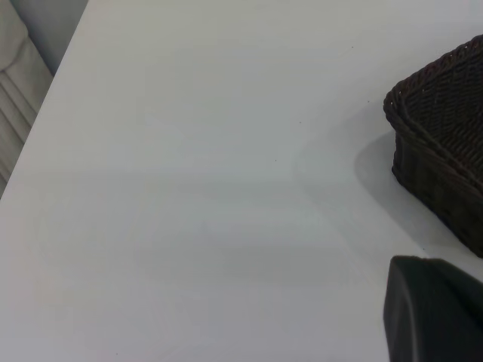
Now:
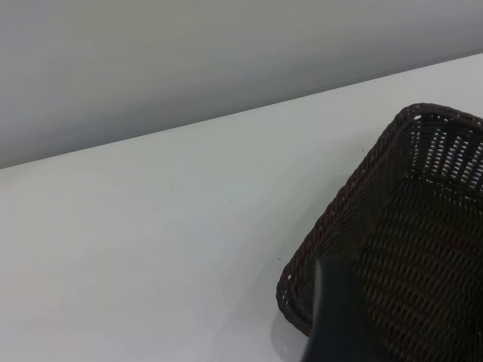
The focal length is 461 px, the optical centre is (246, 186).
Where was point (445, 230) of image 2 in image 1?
out of view
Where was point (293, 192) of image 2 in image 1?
[416, 54]
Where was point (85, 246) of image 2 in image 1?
[207, 47]
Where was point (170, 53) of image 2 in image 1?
out of view
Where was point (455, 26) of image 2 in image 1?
out of view
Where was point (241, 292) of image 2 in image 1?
[337, 121]
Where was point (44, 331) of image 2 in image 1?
[157, 100]
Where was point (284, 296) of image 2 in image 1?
[391, 103]
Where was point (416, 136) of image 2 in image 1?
out of view
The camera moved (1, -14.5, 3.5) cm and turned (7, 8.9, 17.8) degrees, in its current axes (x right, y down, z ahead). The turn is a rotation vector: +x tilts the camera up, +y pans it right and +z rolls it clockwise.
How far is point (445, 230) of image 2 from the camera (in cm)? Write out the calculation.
In image 1: out of view, so can't triangulate
Estimated depth ≈ 54.3 cm
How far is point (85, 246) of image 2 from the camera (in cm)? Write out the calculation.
In image 1: (207, 47)
Lens distortion: small
Corrected for the turn = (207, 47) rotated by (-7, -8.9, -17.8) degrees = (104, 132)
Disparity in y = 132 - 246 = -114 px
Pixels from centre = 132 - 186 = -54 px
Depth = (focal length × move down - pixels from centre × move ahead) / disparity = (461 × (-14.5) - (-54) × 3.5) / (-114) = (-6684.5 - (-189)) / (-114) = -6495.5 / (-114) = 57.0 cm
